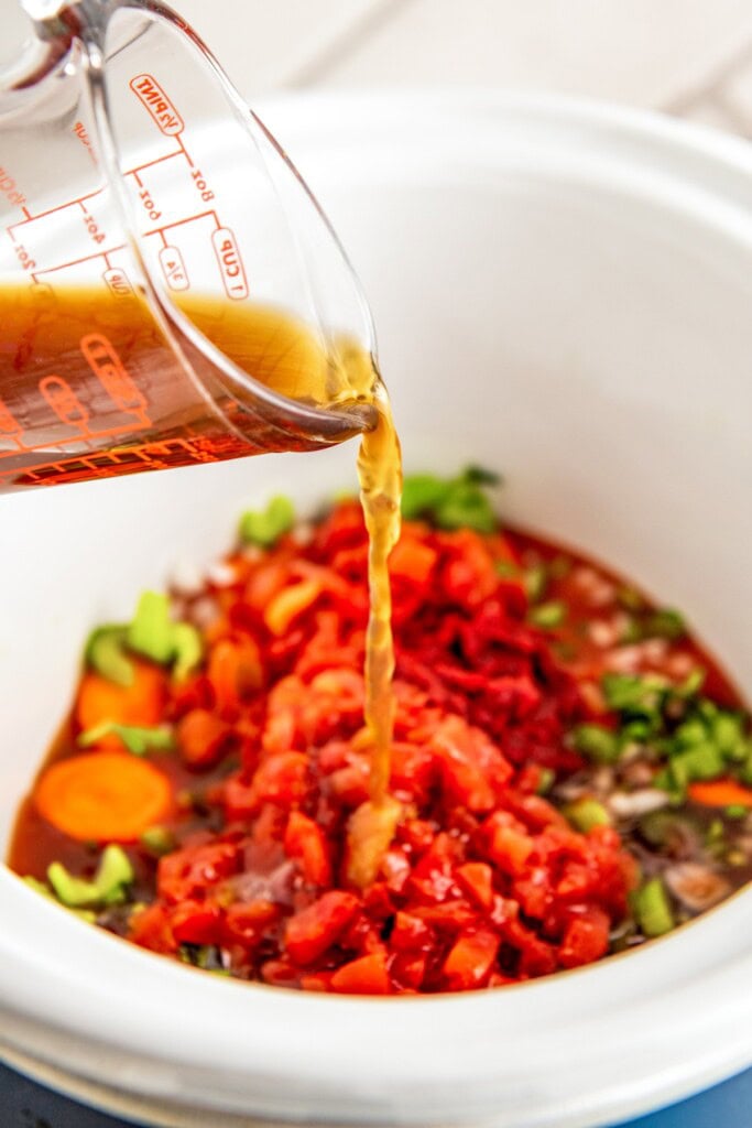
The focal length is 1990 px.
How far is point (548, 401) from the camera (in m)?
0.47
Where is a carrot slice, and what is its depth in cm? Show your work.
Position in the image: (102, 796)
Endpoints: (34, 796), (171, 796)
Apparent size = 171 - 34 = 137 px
True size ~ 2.9 cm
Depth = focal length * true size / apparent size = 1990 * 2.9 / 137 = 42.1 cm
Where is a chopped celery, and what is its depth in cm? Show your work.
Position in the image: (130, 737)
Endpoints: (82, 734), (174, 740)
Apparent size = sqrt((174 - 82)**2 + (740 - 734)**2) = 92 px
True size ~ 2.0 cm
Depth = focal length * true size / apparent size = 1990 * 2.0 / 92 = 43.3 cm
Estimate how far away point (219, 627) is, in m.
0.46
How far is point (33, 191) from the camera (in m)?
0.35
